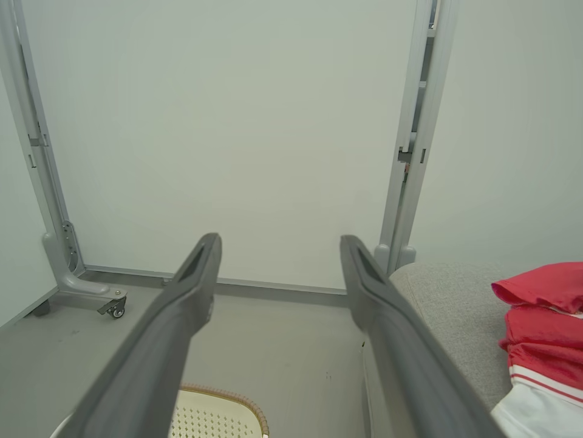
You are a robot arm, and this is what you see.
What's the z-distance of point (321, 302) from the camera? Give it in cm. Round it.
91 centimetres, roughly.
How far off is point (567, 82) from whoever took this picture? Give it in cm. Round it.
Close to 63 centimetres.
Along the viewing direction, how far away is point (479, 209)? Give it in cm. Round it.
75 centimetres.
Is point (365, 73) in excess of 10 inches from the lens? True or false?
true
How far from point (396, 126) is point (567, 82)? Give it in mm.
roughly 347 millimetres
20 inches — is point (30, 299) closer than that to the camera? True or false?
false
